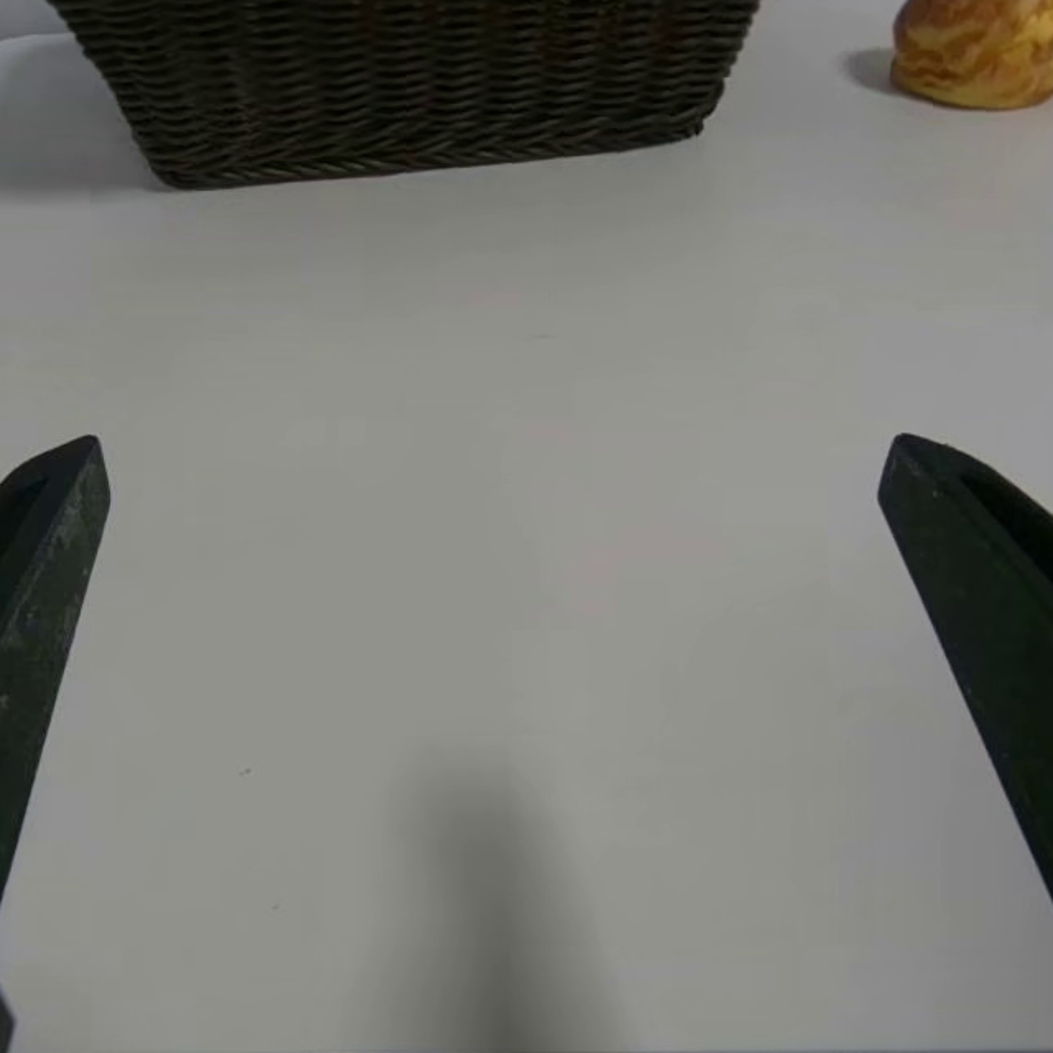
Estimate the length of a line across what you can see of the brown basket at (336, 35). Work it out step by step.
True span ≈ 24.1 cm
Opposite edges: (79, 40), (741, 40)
Span in the image = 741 - 79 = 662 px
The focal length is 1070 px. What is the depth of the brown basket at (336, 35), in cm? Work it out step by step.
Distance from the camera = focal length * true span / span in the image = 1070 * 24.1 / 662 = 39.0 cm
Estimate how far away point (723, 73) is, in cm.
40.8
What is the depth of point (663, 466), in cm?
28.6
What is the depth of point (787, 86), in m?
0.47
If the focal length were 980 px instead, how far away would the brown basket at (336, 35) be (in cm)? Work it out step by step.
Distance from the camera = focal length * true span / span in the image = 980 * 24.1 / 662 = 35.7 cm
